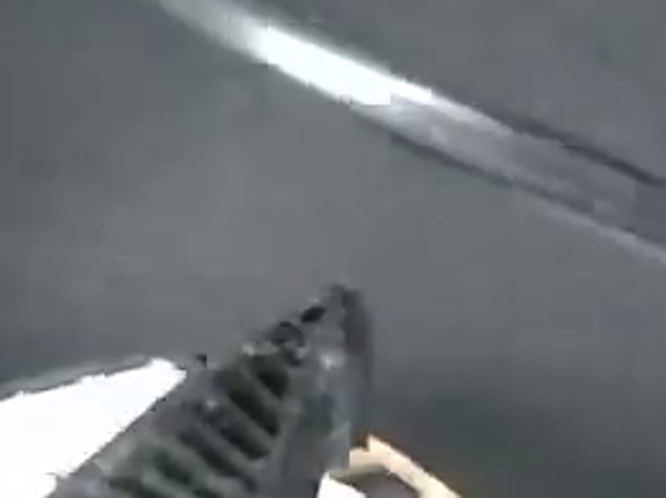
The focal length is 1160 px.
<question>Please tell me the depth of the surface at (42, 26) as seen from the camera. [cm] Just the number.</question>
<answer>20.7</answer>
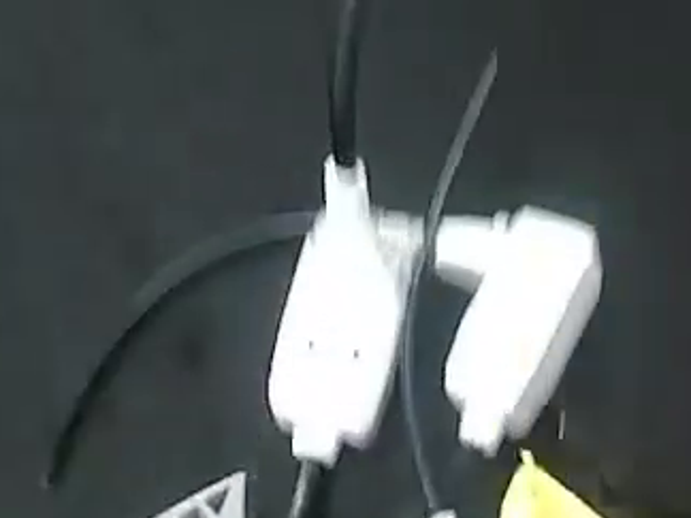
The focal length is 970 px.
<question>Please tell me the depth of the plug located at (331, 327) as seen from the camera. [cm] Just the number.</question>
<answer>24.6</answer>
